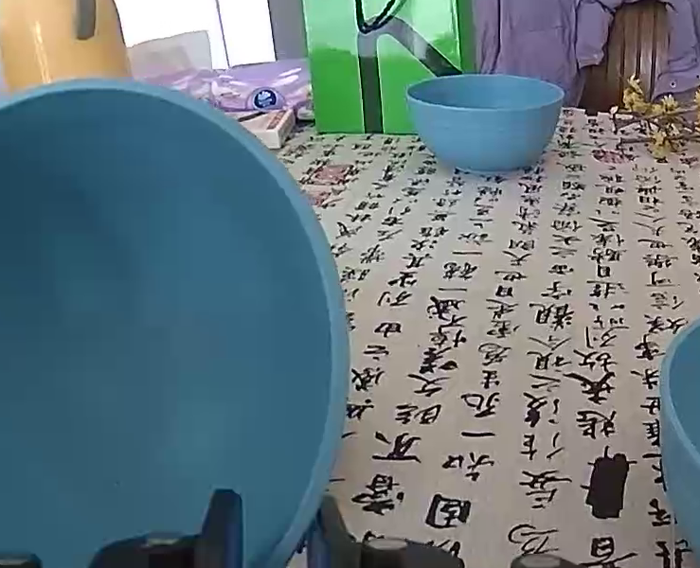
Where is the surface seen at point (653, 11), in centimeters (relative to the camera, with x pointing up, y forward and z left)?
(51.8, 117.5, -57.9)

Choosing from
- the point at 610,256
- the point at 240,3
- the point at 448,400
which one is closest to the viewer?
the point at 448,400

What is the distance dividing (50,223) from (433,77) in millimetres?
624

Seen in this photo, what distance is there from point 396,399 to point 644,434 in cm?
12.8

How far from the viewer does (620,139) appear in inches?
28.37

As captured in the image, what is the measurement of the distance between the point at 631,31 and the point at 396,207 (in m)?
0.902

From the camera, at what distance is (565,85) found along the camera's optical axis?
1.285 metres

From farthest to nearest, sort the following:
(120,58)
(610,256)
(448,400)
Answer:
1. (120,58)
2. (610,256)
3. (448,400)

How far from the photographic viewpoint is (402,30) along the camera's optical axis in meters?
0.719

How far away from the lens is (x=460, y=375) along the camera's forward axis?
0.373 metres

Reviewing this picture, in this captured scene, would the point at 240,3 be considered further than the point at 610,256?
Yes

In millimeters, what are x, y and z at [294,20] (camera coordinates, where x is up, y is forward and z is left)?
(1260, 3191, 242)

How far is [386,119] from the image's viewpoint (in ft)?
2.526

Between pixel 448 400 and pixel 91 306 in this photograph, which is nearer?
pixel 91 306

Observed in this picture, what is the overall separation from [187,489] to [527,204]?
46.1cm

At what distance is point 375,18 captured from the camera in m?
0.720

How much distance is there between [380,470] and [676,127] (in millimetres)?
568

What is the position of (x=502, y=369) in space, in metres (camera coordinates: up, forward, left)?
(-0.045, 0.375, -0.083)

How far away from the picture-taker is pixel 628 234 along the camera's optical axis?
20.15 inches

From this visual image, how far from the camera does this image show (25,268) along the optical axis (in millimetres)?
173

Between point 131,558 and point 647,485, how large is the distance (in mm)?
268

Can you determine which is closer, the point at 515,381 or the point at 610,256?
the point at 515,381

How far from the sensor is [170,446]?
0.569ft
